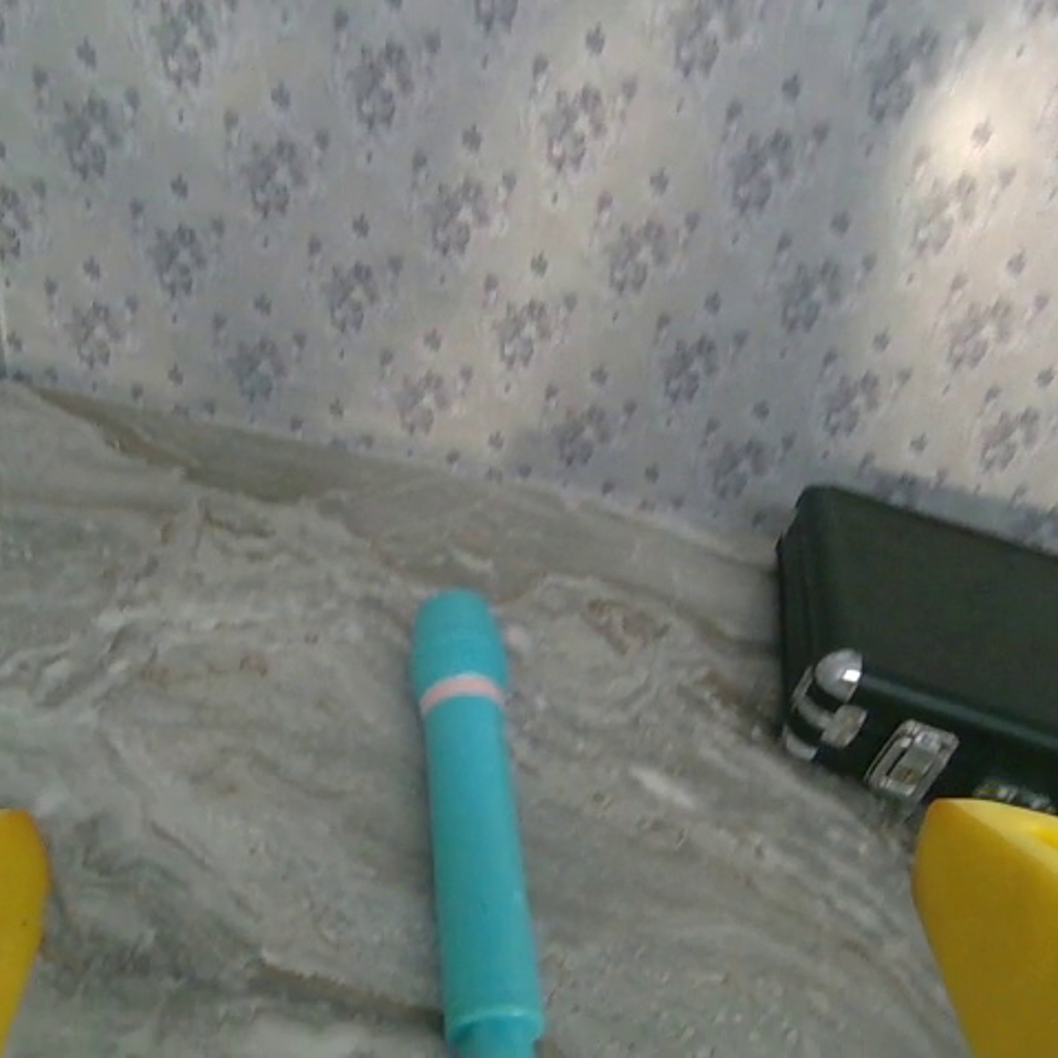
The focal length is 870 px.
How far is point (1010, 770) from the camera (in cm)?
39.0
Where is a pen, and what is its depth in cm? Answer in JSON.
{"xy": [474, 882], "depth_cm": 30.5}
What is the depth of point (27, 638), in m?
0.400
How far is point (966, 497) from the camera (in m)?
0.621
